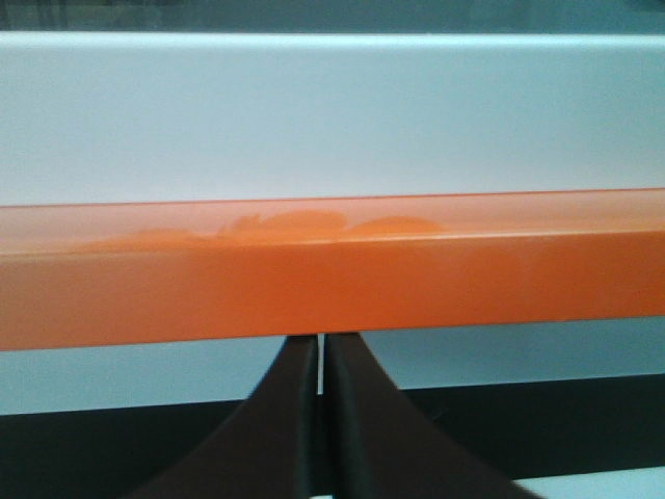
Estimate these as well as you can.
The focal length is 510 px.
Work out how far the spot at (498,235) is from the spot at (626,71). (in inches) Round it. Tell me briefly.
The distance from the spot at (498,235) to the spot at (626,71) is 2 in.

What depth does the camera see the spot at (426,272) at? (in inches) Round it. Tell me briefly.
The spot at (426,272) has a depth from the camera of 4 in.

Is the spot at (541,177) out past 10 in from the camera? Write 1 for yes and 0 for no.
0

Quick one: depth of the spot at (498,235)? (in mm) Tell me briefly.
The distance between the lens and the spot at (498,235) is 108 mm.

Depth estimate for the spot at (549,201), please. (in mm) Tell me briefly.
The camera sees the spot at (549,201) at a depth of 123 mm.

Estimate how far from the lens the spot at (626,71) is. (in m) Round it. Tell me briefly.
The spot at (626,71) has a depth from the camera of 0.13 m.

